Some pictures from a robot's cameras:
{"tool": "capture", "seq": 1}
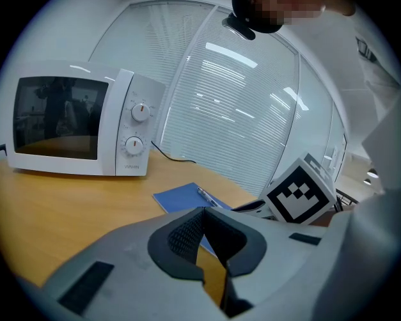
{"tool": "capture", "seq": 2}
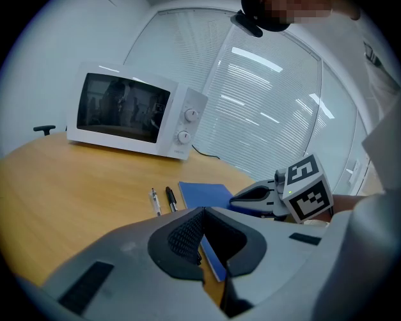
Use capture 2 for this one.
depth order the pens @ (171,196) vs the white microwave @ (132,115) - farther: white microwave
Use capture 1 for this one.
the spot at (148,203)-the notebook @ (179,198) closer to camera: spot at (148,203)
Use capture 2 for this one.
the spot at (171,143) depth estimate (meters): 0.308
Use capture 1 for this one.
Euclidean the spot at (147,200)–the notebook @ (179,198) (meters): 0.075
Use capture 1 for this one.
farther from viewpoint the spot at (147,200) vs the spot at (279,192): spot at (147,200)
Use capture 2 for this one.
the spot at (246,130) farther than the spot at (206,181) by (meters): 0.418
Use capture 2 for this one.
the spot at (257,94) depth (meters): 0.622
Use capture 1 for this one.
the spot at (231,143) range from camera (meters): 0.704
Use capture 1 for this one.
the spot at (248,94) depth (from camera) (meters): 0.611
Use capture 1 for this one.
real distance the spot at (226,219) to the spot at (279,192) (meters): 0.072
